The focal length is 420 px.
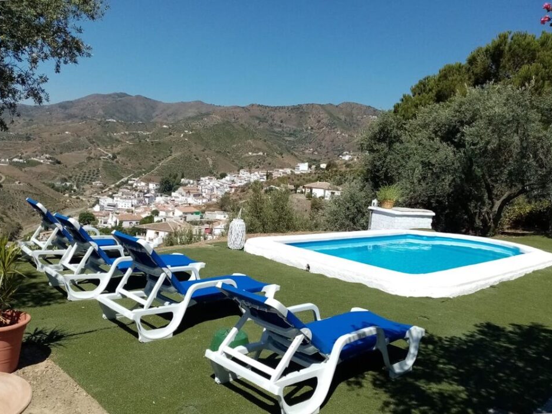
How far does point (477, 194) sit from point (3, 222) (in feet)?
108

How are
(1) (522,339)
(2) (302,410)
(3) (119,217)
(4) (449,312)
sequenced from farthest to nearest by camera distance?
(3) (119,217) > (4) (449,312) > (1) (522,339) > (2) (302,410)

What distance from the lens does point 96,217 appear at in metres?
69.6

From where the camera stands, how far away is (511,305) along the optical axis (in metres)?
6.23

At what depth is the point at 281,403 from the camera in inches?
114

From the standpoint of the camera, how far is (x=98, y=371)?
3.53m

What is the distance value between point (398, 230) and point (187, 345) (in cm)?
1076

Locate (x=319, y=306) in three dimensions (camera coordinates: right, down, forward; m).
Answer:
(0.60, 1.37, 5.74)

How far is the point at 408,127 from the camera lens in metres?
20.2

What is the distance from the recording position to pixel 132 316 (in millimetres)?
4068

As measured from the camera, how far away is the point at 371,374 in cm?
384

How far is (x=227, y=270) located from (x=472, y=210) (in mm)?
12383

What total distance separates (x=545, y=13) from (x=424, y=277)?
16.3 feet

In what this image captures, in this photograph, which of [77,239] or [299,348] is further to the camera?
[77,239]

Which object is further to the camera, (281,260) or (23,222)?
(23,222)

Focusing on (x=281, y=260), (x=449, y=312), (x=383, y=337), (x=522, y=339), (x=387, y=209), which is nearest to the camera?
(x=383, y=337)

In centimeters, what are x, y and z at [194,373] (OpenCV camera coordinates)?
(-70, 145, 362)

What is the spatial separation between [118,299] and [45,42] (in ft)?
23.3

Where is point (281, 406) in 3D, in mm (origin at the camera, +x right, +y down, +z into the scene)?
(35, 1388, 2902)

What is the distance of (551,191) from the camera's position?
43.4 feet

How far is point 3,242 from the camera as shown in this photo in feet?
12.1

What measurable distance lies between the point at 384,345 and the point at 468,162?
13.1 metres

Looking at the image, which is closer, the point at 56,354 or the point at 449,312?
the point at 56,354
